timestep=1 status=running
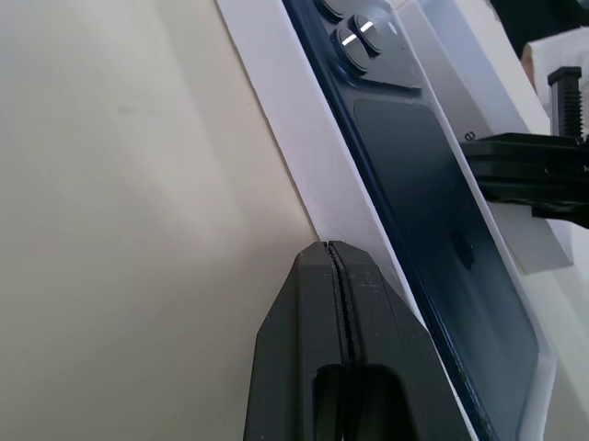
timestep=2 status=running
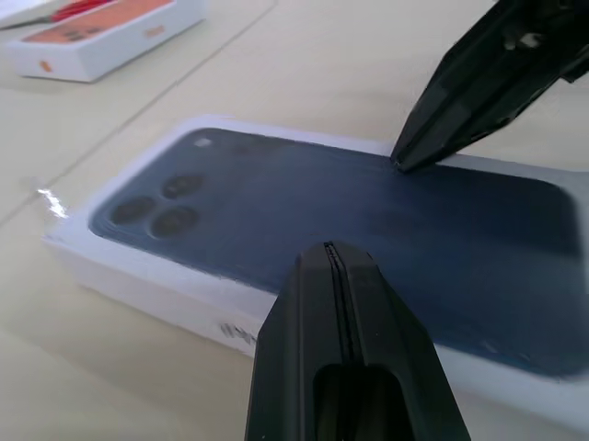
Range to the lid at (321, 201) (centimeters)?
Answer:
12.3
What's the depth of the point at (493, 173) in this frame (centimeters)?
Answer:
12.4
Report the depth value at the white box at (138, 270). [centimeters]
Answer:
10.8
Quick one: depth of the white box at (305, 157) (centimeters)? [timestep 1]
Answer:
10.5
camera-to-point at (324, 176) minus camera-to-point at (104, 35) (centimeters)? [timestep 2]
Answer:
-16.5
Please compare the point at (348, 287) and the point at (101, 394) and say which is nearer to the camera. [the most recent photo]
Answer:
point at (348, 287)
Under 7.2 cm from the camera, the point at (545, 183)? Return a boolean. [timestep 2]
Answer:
false
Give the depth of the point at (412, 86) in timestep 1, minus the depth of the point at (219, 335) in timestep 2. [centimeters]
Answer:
3.1
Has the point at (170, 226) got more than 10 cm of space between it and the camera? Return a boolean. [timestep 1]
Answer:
false
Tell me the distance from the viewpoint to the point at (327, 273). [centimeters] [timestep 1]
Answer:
7.5
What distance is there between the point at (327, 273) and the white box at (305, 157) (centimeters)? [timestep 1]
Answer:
4.3
